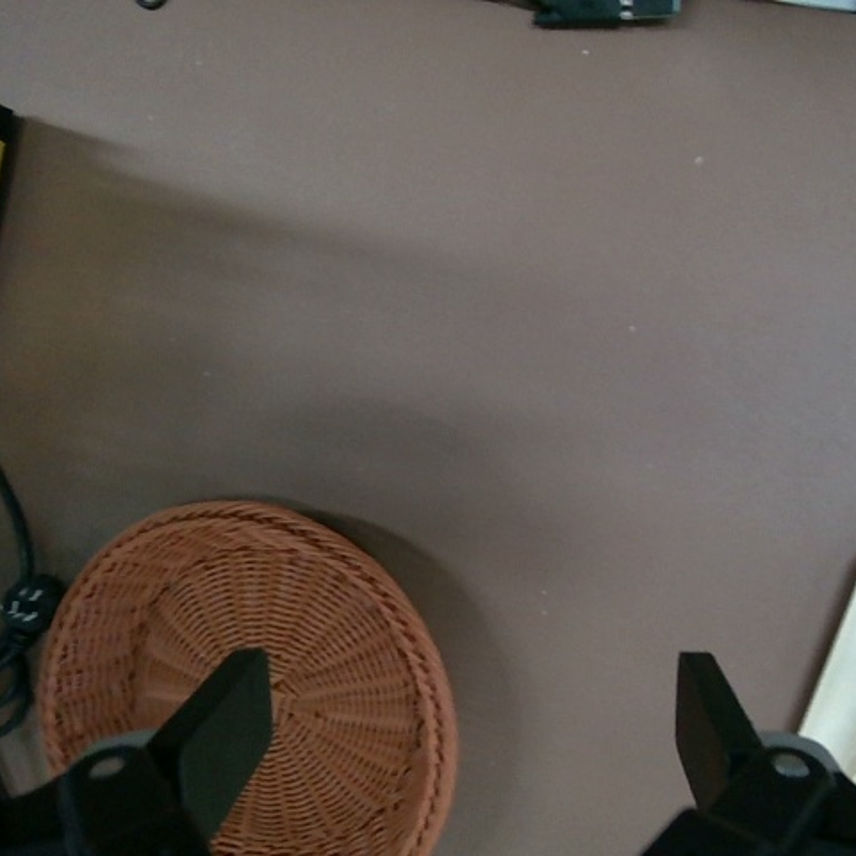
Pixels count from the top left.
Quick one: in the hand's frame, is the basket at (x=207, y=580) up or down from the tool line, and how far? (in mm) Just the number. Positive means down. 101
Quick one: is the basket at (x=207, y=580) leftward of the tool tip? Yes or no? yes
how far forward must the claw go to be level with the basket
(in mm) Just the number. 310
